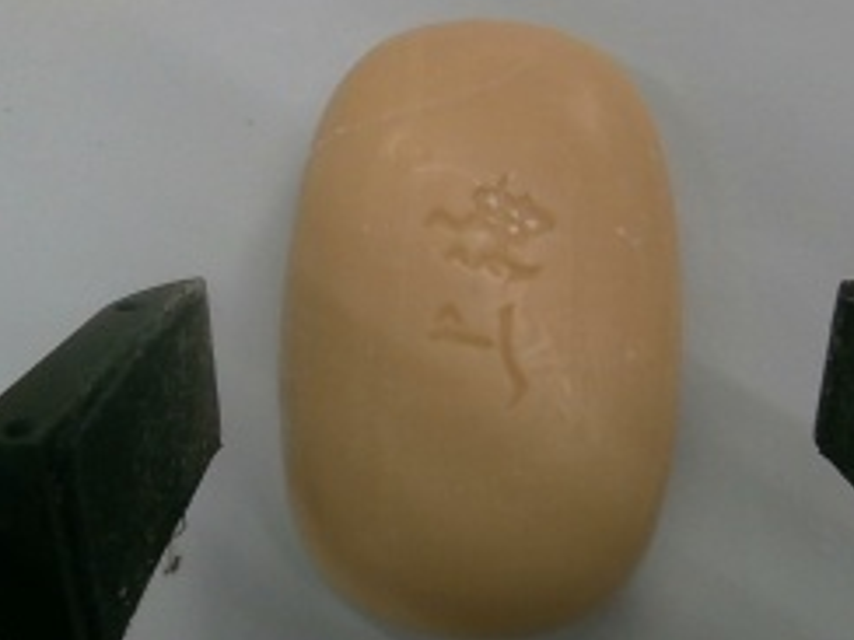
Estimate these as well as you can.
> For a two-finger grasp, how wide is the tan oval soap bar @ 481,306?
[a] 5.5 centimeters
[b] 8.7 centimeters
a
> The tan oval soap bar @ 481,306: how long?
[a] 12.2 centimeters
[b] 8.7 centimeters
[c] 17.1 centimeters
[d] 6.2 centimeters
b
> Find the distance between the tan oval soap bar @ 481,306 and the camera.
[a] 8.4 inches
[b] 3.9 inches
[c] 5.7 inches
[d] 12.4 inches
b
